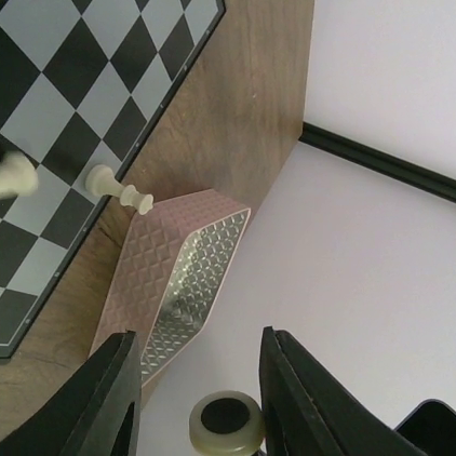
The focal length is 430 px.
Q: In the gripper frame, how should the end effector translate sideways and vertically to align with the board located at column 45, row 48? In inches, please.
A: left 2.6 in, up 2.2 in
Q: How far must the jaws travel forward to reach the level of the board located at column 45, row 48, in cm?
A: 11.7 cm
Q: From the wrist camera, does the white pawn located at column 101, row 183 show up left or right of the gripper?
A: left
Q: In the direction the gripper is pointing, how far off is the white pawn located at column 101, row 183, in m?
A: 0.153 m
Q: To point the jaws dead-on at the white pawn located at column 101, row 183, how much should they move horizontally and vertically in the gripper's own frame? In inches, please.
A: left 2.2 in, down 0.9 in
